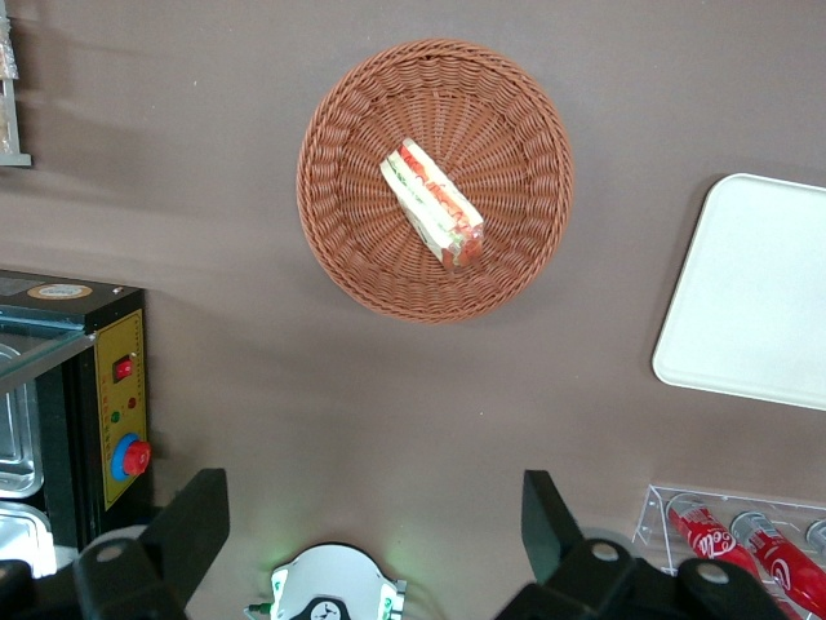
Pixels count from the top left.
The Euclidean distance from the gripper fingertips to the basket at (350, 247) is 17.5 in.
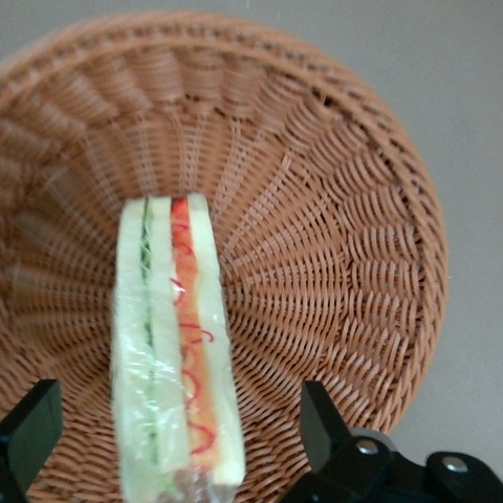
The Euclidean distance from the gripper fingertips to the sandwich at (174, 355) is 0.6 in.
